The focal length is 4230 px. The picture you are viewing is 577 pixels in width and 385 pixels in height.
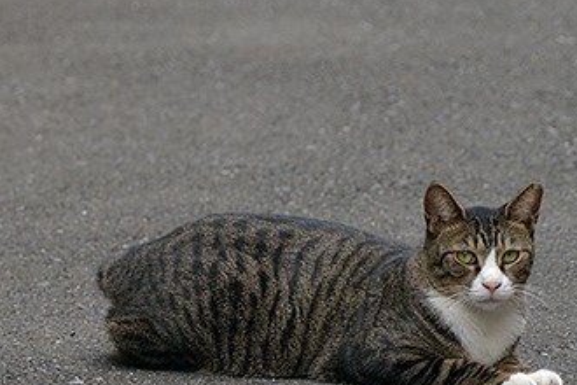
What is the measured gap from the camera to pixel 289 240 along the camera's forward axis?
1022 cm

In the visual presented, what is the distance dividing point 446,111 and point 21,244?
312 centimetres

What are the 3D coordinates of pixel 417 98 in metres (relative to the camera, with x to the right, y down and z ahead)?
(0.46, -0.33, 15.15)

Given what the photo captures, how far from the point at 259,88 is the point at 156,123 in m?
0.90

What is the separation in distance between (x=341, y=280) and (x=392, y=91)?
5.29 meters

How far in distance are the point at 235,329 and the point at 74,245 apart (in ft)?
6.82

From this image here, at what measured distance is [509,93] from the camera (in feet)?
50.1

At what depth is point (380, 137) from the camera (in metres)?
14.2

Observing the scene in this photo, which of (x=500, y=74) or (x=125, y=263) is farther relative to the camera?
(x=500, y=74)

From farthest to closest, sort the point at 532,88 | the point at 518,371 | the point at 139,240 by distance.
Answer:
1. the point at 532,88
2. the point at 139,240
3. the point at 518,371

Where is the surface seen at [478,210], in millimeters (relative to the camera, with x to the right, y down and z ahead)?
(441, 43, 9830)

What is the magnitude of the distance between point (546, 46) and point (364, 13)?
1280 mm

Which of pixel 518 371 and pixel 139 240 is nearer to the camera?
pixel 518 371

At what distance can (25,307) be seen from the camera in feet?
35.7

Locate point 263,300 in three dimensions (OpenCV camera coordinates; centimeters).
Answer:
(-6, 25, 1001)

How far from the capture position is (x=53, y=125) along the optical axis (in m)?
14.5

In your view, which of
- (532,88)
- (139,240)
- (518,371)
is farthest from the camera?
(532,88)

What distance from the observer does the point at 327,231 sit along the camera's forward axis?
10.3 meters

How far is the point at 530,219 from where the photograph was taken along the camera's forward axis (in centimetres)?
985

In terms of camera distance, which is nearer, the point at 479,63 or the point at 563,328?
the point at 563,328

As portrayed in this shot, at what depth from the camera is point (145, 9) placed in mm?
17711

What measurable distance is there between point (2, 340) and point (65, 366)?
462 millimetres

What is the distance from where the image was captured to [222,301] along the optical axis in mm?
9939
